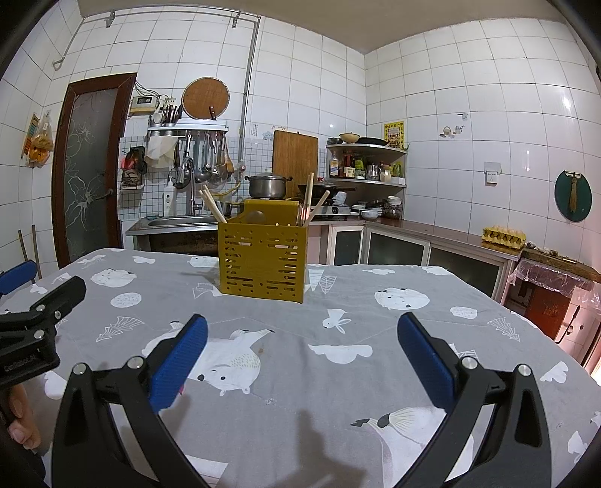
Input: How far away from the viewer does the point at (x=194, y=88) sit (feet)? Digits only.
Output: 4.2
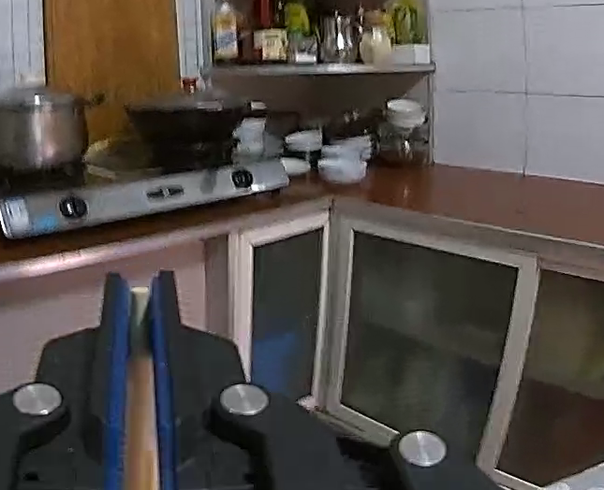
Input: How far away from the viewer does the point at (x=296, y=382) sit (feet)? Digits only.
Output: 5.0
